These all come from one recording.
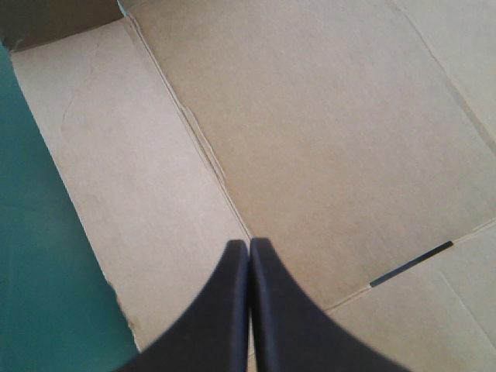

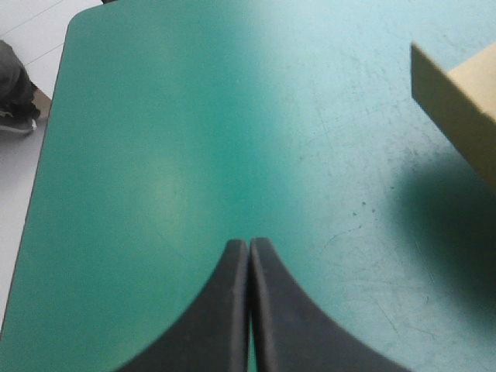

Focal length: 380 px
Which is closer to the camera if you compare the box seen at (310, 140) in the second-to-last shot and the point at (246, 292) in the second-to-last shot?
The point at (246, 292) in the second-to-last shot
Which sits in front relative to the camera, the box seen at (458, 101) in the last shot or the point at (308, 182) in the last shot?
The box seen at (458, 101) in the last shot
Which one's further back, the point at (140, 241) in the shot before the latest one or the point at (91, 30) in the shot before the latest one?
The point at (91, 30) in the shot before the latest one
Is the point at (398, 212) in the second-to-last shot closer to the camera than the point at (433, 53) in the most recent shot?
Yes
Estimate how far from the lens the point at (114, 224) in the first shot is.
Approximately 312 mm
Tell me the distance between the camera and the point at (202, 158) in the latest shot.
Approximately 433 mm
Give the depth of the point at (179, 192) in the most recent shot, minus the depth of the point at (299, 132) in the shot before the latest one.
78 mm
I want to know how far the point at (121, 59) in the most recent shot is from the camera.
Approximately 558 mm
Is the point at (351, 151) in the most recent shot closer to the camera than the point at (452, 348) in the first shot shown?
No
